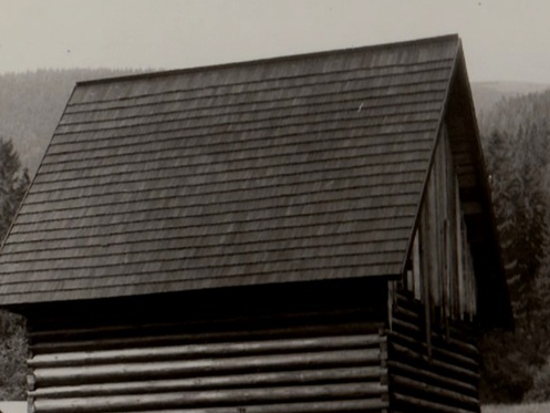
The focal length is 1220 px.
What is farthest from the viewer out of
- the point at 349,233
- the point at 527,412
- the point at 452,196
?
the point at 527,412

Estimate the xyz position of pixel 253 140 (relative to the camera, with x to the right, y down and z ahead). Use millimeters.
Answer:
(-390, -1235, 22801)

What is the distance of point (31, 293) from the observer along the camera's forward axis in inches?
856

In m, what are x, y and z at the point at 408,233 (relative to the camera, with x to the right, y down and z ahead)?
(2.15, 0.43, 19.57)

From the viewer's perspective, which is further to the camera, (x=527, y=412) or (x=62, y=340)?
(x=527, y=412)

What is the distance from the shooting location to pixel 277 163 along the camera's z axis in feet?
72.5

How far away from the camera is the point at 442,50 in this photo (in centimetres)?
2281

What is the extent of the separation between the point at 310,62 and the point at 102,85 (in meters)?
4.71

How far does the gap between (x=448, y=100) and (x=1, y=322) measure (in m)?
49.9

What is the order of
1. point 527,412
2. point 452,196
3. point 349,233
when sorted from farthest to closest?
point 527,412, point 452,196, point 349,233

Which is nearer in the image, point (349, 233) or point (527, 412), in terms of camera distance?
point (349, 233)

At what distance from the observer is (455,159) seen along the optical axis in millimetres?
24518

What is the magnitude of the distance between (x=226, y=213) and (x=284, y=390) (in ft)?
11.0

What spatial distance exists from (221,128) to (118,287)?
13.1ft

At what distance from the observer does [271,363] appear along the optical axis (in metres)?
20.5

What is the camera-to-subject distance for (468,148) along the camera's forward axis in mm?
24247

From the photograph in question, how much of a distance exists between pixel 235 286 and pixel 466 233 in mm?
7212

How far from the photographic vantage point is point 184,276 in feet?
68.1

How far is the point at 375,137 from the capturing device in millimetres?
21607

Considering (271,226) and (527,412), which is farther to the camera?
(527,412)

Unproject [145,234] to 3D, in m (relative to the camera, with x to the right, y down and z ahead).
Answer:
(-2.31, 0.49, 21.90)

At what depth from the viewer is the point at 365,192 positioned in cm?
2066

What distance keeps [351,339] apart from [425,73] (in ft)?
17.9
